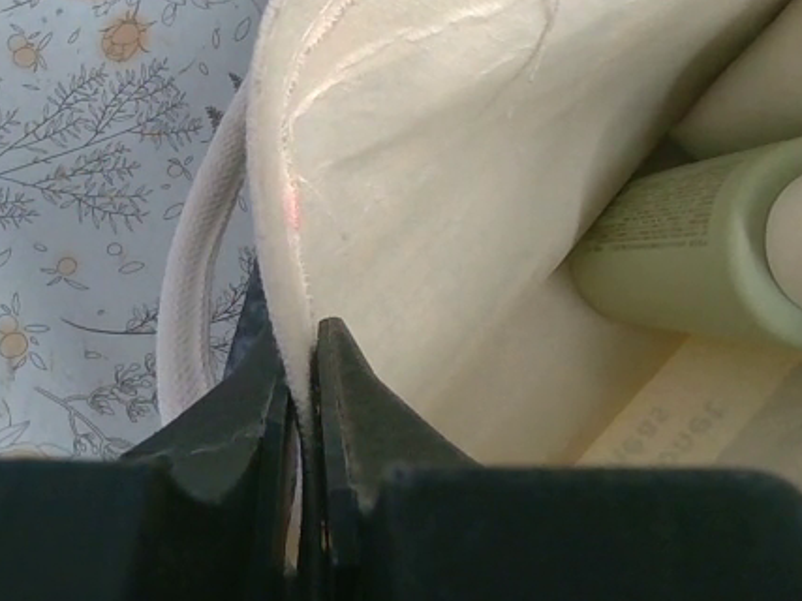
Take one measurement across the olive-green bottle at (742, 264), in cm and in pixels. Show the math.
Physical size ≈ 6.0 cm
Edges: (742, 153), (742, 337)
Size in the image = 337 - 153 = 184 px
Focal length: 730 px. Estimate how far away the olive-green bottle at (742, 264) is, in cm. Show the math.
Depth = focal length · physical size / size in the image = 730 · 6.0 / 184 = 23.8 cm
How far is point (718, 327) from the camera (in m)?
0.248
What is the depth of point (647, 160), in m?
0.310
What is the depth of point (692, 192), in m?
0.251
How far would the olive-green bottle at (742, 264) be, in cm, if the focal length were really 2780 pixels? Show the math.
Depth = focal length · physical size / size in the image = 2780 · 6.0 / 184 = 90.7 cm
